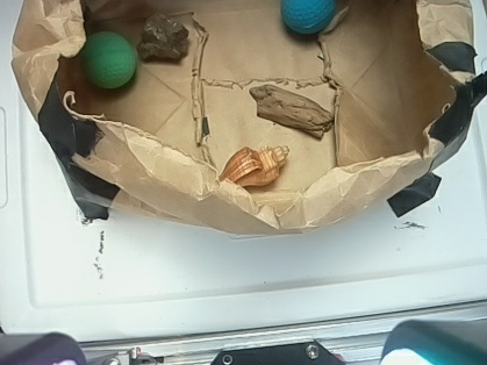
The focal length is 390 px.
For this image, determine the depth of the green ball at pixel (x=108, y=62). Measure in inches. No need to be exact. 11 in
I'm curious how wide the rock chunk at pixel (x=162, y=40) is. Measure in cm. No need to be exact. 4 cm
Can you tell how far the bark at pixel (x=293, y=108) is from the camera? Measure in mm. 293 mm
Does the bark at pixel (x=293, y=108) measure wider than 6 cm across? nope
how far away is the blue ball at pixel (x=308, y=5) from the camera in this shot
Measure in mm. 273 mm
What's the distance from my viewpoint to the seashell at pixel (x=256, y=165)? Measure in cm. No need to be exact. 27 cm
